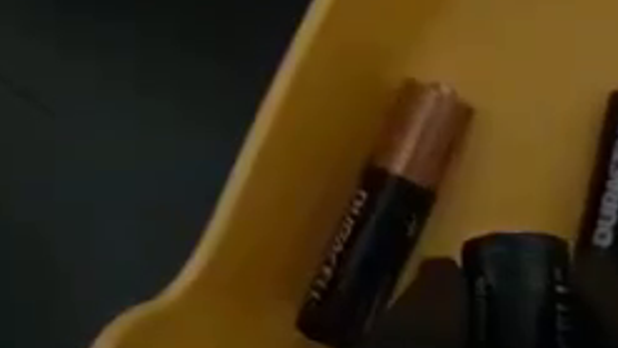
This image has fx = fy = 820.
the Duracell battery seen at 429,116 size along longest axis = 5 centimeters
